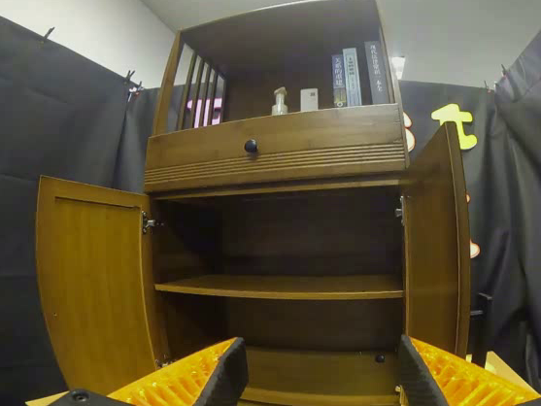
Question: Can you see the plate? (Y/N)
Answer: N

